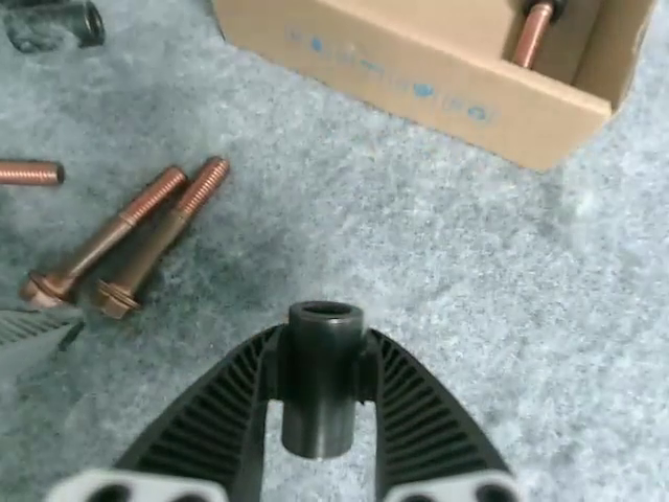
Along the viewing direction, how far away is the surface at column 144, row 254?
18.0 cm
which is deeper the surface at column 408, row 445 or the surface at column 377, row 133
The surface at column 377, row 133
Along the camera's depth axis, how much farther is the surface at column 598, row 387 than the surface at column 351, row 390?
7.0 cm
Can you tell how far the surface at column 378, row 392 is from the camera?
10.1 cm
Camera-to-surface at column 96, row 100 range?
20.0 cm
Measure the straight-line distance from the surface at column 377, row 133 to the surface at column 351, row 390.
12.3 cm
